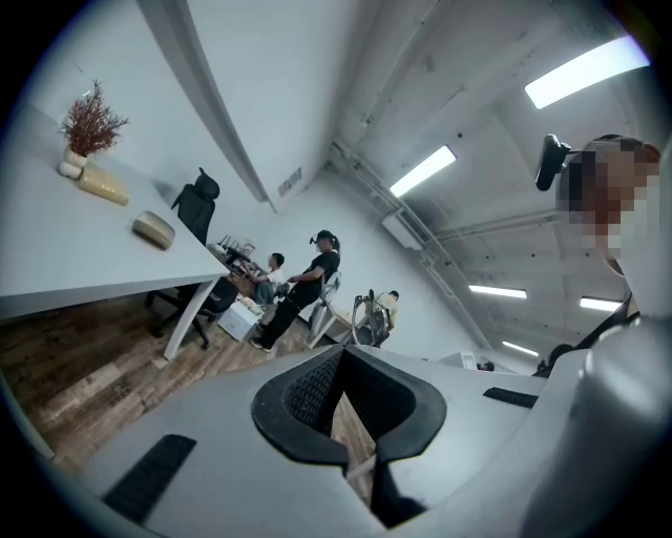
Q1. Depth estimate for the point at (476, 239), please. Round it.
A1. 103 in

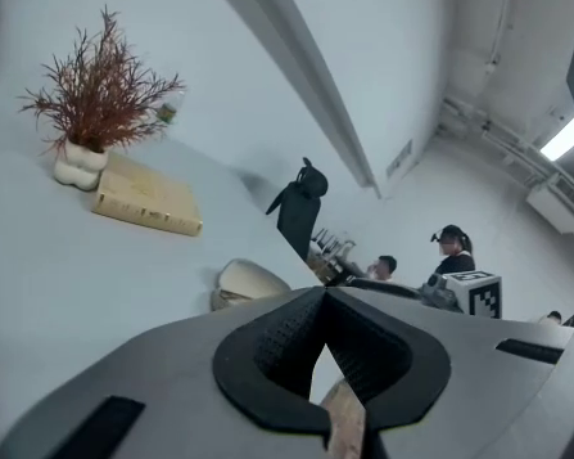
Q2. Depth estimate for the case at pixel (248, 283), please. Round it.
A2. 16 in

